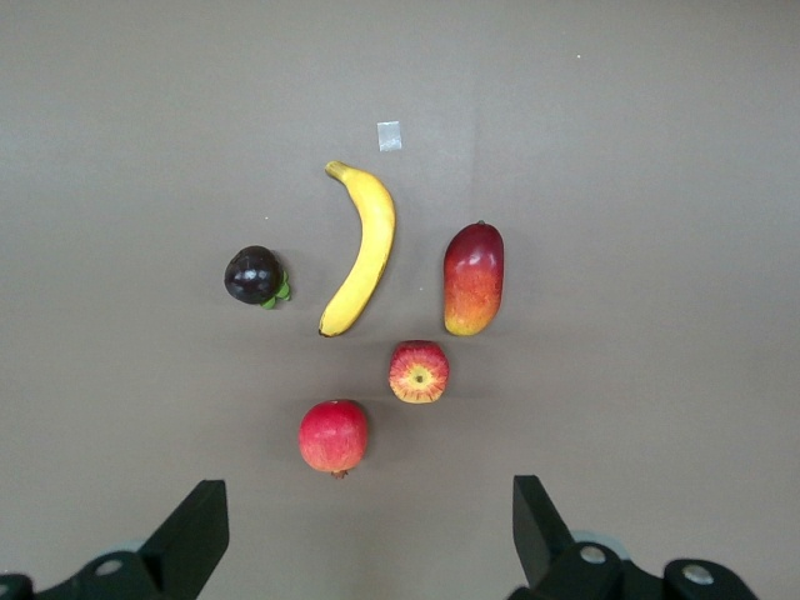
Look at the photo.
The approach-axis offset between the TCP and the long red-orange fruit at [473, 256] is 33 centimetres.
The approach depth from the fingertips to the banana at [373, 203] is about 35 centimetres.
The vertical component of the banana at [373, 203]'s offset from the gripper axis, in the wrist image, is 14 centimetres up.
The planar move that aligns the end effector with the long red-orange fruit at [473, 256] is 8 centimetres to the right and 8 centimetres up.
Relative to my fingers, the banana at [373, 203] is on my left.
